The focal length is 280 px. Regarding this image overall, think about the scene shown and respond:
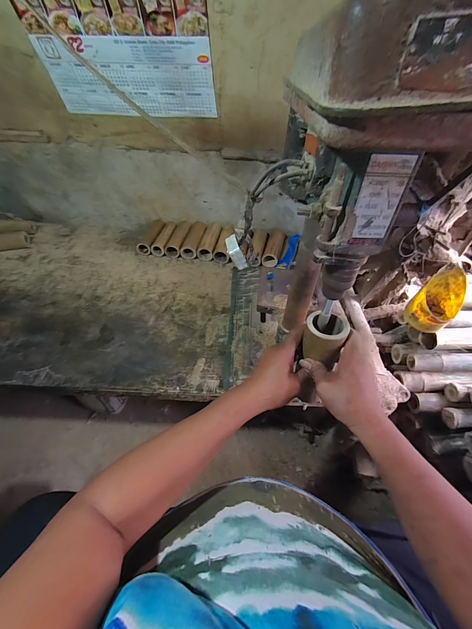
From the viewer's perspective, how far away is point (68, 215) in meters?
1.05

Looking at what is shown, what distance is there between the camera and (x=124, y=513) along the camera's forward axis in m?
0.31

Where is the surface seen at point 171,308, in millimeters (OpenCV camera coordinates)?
(-190, -18, 816)

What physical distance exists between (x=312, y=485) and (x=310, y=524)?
728 mm

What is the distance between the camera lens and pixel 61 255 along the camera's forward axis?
0.97 metres

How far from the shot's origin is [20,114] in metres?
0.87

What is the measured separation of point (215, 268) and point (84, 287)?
0.41 m

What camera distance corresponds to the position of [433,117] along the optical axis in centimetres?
18.2

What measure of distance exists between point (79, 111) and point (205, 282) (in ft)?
2.15

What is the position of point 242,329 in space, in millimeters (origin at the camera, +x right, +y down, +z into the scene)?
(19, 39, 765)

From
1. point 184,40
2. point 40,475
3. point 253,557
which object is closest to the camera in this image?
point 253,557

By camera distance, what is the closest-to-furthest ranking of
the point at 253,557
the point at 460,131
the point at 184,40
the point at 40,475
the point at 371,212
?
the point at 460,131, the point at 371,212, the point at 253,557, the point at 184,40, the point at 40,475

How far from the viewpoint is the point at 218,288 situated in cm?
87.8

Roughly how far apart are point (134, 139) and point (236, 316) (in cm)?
71.8

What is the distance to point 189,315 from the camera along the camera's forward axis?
0.80 m

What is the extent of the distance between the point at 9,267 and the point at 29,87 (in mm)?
547

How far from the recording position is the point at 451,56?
15.8 centimetres

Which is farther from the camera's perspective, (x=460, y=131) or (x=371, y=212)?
(x=371, y=212)

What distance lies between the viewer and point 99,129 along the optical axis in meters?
0.91

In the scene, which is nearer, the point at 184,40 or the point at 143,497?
the point at 143,497

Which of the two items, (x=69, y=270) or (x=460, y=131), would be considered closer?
(x=460, y=131)

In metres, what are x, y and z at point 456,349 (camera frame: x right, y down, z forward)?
(0.561, 0.088, 0.695)

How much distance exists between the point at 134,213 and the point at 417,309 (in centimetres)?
98.5
